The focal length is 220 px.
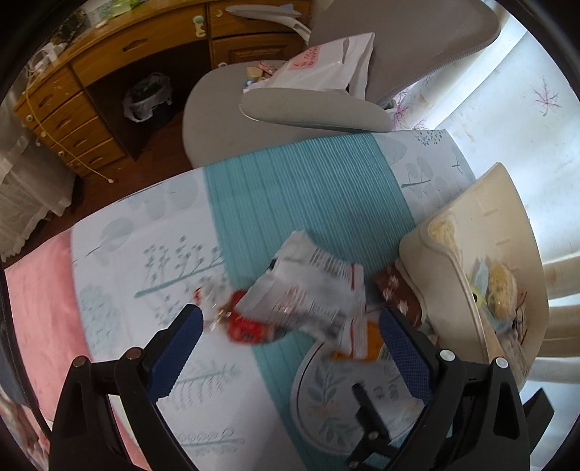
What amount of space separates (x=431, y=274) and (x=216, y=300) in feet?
0.713

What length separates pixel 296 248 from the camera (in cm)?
18.1

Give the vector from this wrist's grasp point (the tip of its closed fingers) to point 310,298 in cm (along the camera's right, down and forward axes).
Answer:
(1.5, 0.3, 2.4)

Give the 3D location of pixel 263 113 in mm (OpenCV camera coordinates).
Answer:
(-30, -157, 230)

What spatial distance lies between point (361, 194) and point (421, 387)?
22.7 cm

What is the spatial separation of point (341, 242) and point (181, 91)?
1258mm

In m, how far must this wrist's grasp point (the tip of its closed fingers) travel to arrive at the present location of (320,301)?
0.035

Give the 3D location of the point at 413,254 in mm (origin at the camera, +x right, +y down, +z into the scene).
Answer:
(132, 10, 209)

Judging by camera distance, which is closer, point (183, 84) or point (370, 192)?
point (370, 192)

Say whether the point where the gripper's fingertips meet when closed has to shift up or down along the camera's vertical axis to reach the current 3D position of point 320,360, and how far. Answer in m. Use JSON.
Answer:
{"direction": "down", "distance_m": 0.082}

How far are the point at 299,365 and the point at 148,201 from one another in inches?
9.56

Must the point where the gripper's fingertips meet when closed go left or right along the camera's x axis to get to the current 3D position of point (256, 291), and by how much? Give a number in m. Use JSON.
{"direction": "left", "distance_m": 0.024}

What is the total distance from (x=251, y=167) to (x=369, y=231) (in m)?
0.153

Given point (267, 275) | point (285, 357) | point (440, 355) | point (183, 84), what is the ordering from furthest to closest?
point (183, 84) → point (285, 357) → point (267, 275) → point (440, 355)

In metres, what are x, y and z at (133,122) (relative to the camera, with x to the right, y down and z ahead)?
(-0.808, -0.641, 0.819)

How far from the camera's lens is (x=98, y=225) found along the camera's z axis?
0.664ft

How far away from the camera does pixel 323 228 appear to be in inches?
9.33

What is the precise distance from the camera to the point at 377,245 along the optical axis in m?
0.242

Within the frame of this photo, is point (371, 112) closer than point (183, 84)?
Yes

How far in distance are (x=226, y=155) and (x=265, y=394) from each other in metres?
0.459

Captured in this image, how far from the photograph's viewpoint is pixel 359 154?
0.880 feet

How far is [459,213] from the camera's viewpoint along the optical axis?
10.67 inches

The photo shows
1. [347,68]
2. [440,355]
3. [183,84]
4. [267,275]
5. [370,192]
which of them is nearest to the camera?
[440,355]

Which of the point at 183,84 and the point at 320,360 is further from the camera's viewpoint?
the point at 183,84

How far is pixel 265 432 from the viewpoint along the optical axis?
0.587 feet

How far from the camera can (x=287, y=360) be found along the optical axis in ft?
0.663

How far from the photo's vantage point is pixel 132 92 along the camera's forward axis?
74.4cm
